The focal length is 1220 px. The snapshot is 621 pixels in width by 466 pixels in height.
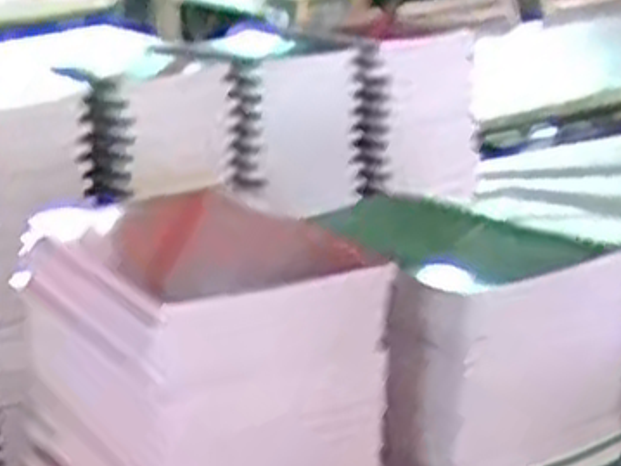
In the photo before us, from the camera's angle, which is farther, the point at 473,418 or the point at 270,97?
the point at 270,97

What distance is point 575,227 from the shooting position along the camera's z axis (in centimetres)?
133.4

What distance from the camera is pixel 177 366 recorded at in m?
0.359

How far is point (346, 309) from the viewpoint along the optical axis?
0.377 meters

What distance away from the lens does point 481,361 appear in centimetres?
42.9

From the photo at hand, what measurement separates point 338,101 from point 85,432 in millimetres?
441

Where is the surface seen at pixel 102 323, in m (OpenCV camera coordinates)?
(-0.066, 0.029, 0.386)

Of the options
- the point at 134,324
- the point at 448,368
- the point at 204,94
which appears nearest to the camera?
the point at 134,324

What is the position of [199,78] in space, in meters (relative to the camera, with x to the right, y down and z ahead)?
(-0.070, -0.097, 0.770)

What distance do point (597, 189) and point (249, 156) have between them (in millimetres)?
741

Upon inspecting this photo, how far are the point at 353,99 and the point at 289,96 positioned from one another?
0.051 meters

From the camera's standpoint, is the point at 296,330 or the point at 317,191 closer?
the point at 296,330

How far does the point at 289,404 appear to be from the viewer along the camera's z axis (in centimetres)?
38.2

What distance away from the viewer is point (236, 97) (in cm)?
78.4

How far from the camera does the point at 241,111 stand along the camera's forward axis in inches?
31.16

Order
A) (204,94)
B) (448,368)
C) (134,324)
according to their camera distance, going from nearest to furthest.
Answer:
1. (134,324)
2. (448,368)
3. (204,94)

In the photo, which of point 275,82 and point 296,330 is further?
point 275,82

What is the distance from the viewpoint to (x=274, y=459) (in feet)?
1.257

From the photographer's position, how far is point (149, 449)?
36.7 cm

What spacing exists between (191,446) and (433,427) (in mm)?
104

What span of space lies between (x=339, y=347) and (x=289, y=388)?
0.80 inches

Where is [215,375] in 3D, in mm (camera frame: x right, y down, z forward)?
(-29, 43, 368)

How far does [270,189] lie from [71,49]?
185.2 cm
